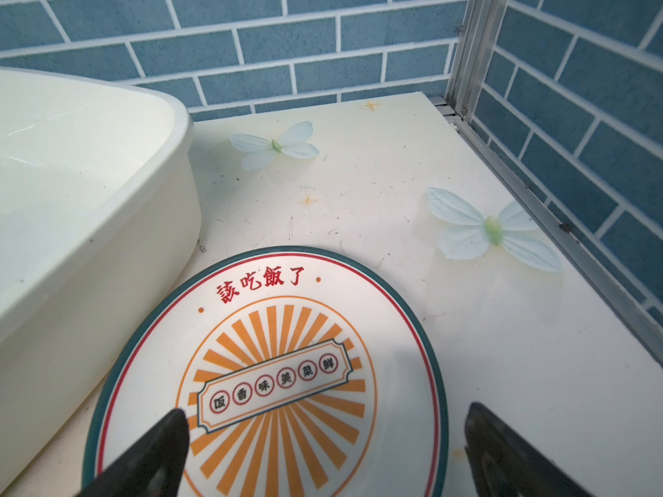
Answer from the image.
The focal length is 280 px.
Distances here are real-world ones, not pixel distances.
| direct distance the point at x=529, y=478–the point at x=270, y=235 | 8.2 inches |
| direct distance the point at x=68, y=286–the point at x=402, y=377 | 6.7 inches |
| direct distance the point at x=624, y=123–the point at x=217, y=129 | 16.3 inches |
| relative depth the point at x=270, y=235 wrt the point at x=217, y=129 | -5.1 inches |
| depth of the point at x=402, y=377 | 6.3 inches |
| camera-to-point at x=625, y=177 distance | 9.8 inches |
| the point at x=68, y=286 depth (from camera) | 4.6 inches |
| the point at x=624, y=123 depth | 9.8 inches |
